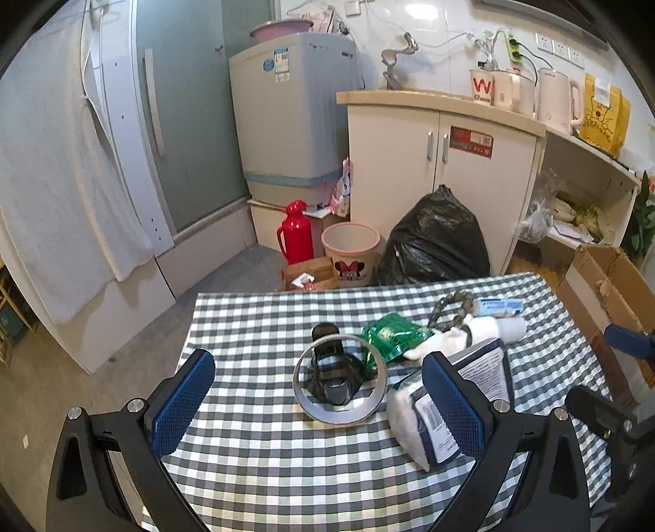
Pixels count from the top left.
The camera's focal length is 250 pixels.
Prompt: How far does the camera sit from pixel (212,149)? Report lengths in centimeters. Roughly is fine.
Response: 100 centimeters

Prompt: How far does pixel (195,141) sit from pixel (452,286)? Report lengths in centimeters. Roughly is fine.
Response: 114 centimeters

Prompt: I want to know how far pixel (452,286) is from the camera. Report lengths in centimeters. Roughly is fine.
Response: 34 centimeters

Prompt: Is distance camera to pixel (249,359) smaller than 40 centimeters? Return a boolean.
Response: true

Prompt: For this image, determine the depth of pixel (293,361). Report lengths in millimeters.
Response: 266 millimeters

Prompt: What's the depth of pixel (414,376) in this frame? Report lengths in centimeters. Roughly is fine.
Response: 18 centimeters

